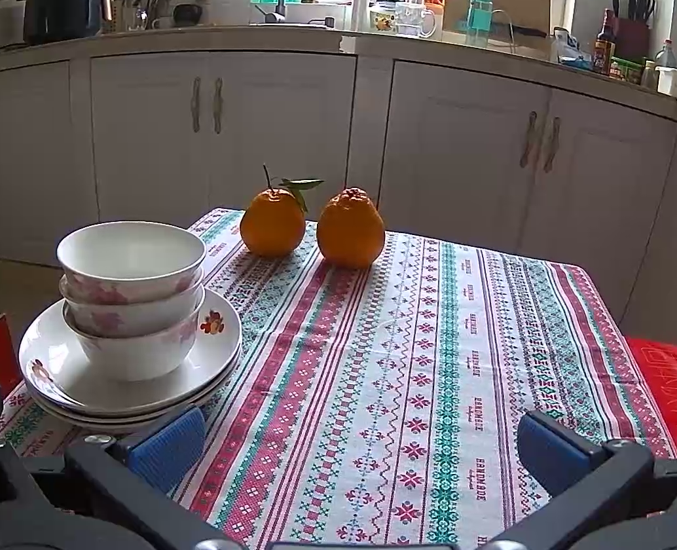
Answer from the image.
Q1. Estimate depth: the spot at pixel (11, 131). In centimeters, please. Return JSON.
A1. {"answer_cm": 125.7}

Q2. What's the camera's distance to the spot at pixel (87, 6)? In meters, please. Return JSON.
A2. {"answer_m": 1.143}

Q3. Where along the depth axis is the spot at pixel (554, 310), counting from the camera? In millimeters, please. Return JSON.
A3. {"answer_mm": 530}

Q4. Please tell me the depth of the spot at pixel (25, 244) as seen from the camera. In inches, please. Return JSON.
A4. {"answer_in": 56.8}

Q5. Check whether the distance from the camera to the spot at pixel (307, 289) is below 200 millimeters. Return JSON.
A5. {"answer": false}

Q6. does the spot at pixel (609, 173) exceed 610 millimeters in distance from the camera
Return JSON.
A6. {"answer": true}

